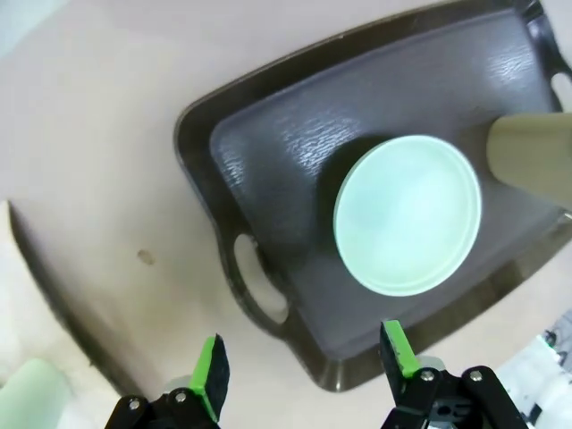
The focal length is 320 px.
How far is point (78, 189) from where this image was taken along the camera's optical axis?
21.7cm

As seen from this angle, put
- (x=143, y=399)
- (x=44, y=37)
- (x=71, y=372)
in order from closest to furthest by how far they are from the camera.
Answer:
1. (x=143, y=399)
2. (x=44, y=37)
3. (x=71, y=372)

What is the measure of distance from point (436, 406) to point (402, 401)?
0.013 metres

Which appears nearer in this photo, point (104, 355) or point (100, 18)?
point (100, 18)

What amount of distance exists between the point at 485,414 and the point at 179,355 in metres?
0.271

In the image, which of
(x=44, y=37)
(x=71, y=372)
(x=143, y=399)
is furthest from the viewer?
(x=71, y=372)

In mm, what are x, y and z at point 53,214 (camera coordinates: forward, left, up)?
(217, 184, 6)

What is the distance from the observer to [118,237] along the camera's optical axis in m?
0.236

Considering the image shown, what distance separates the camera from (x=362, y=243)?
234 millimetres

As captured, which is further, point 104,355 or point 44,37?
point 104,355

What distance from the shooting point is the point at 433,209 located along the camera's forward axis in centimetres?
23.1

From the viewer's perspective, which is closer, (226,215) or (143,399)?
(143,399)

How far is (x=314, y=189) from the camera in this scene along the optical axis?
0.250m

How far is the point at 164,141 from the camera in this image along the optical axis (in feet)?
0.729

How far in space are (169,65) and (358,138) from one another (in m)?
0.154

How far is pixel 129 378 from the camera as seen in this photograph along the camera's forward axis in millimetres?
276

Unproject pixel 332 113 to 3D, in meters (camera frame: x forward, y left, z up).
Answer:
(0.240, -0.040, 0.084)

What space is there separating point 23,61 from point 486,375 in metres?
0.335

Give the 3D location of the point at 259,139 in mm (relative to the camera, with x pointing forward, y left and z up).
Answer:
(236, 16, 61)

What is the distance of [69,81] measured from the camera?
0.192 metres

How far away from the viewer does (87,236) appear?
0.229 meters

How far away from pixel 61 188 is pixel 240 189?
0.145m

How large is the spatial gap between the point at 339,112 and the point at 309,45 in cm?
5.7
